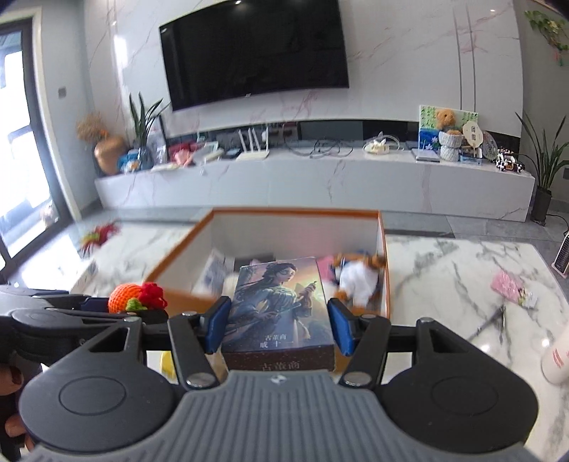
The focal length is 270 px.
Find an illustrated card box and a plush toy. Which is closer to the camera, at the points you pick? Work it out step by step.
Illustrated card box: pixel (279, 328), depth ≈ 11.6 cm
Plush toy: pixel (356, 270), depth ≈ 31.4 cm
Compare the depths: 11.6 < 31.4
Closer to the camera: illustrated card box
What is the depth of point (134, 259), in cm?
57.6
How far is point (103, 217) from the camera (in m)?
1.992
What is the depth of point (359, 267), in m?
0.314
